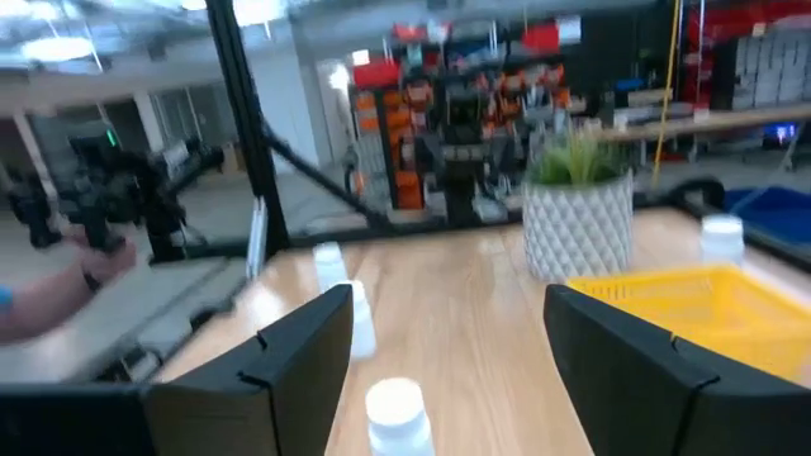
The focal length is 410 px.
In image coordinates where x increases rightward, what sign, negative or positive, does the horizontal displacement from the white bottle @ x=401, y=437 to the plant have? Answer: positive
If a robot cleared objects in order of distance from the camera, farthest first, would the plant be cleared before the white bottle @ x=401, y=437? Answer: yes
If the image is revealed gradually from the bottom up, which of the plant or the white bottle @ x=401, y=437 appears first? Answer: the white bottle
If a person looks straight into the lens, is the plant on their left side relative to the white bottle @ x=401, y=437? Answer: yes
If the arm drove the camera straight at either of the plant or the white bottle @ x=401, y=437 at the same speed, which would leave more time to stop before impact? Answer: the plant
